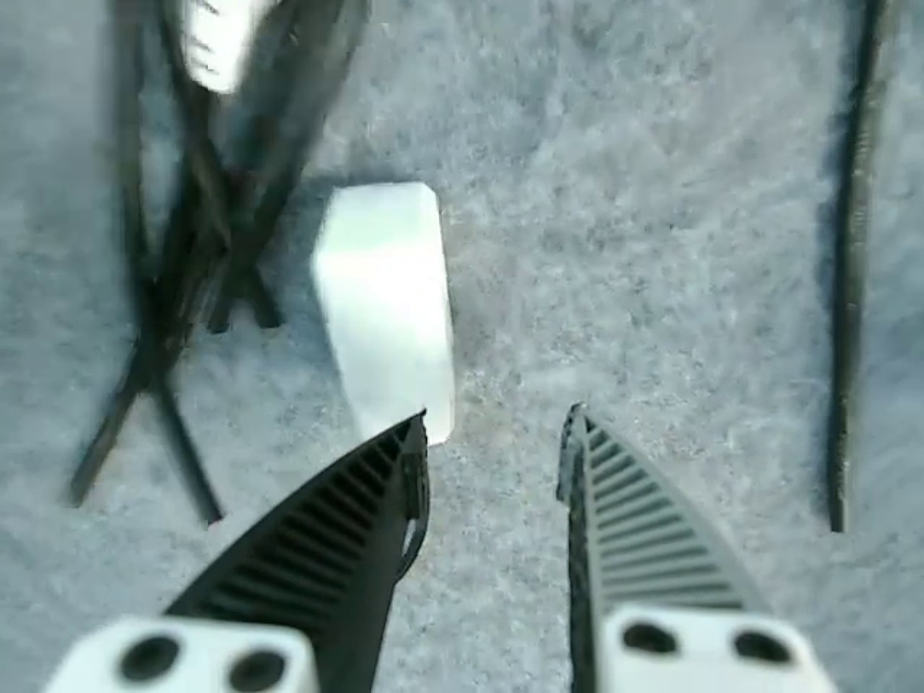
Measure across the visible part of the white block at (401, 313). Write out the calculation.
Physical size ≈ 3.0 cm
Edges: (324, 322), (449, 309)
Size in pixels = √((449 − 324)² + (322 − 309)²) = 126 px
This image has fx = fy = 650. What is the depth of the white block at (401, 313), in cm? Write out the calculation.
Distance from the camera = focal length × physical size ÷ size in pixels = 650 × 3.0 ÷ 126 = 15.5 cm
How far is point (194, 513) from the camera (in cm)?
20.5
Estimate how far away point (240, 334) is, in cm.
18.1
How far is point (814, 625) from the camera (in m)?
0.225
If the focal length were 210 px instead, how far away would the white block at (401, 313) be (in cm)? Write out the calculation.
Distance from the camera = focal length × physical size ÷ size in pixels = 210 × 3.0 ÷ 126 = 5.0 cm
